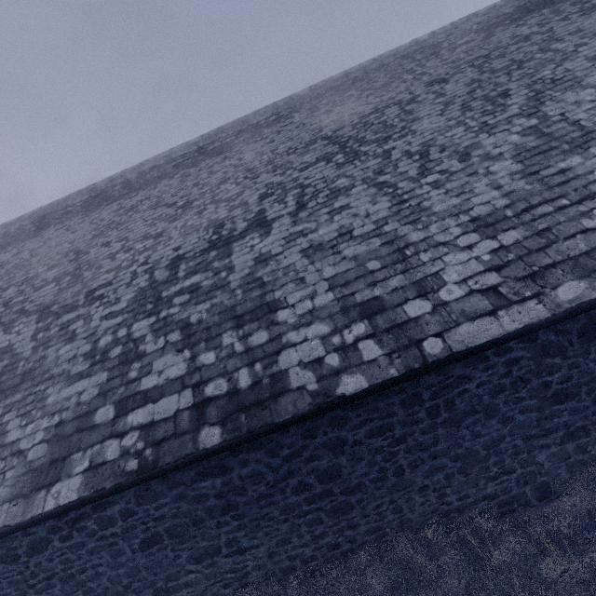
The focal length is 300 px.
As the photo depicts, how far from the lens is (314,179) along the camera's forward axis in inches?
261

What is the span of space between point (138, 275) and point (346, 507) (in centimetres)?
591

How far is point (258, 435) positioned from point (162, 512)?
197 centimetres

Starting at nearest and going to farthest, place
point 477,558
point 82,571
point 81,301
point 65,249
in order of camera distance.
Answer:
point 477,558
point 82,571
point 81,301
point 65,249

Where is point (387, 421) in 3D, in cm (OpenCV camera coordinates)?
(125, 171, 413)

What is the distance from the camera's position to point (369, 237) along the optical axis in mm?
5199

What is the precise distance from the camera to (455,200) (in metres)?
5.13

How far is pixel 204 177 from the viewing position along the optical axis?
27.1 feet

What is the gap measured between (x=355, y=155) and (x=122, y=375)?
6.39 m

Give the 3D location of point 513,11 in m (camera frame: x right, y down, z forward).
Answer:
(6.13, -8.14, 8.47)

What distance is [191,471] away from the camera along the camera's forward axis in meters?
4.21

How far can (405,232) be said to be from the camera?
504 cm

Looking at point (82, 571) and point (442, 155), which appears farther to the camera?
point (442, 155)

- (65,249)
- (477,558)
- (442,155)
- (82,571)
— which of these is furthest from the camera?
(65,249)

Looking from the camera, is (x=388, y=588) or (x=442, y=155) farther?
(x=442, y=155)

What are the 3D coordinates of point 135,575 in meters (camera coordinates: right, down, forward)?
(-2.45, 4.18, 4.50)

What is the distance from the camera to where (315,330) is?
449cm

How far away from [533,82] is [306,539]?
9693 millimetres

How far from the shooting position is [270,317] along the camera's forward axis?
4832 millimetres

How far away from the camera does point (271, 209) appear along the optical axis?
21.2ft

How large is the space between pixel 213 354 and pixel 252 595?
11.8ft

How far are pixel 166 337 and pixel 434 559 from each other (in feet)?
17.1
